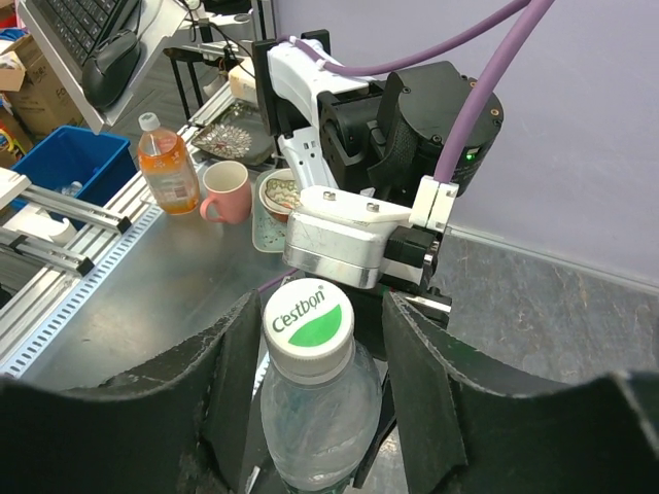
**Question:** Answer false or true: the white Cestbon cap at (307,314) would be the shorter one if set beside the green logo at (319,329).
**Answer:** false

**Question:** Which of the white Cestbon cap at (307,314) or the green logo would leave more free room in a box after being packed?
**Answer:** the green logo

**Question:** If this photo were flipped upside down, would the white Cestbon cap at (307,314) appear above the bottle at (321,393)?
**Answer:** no

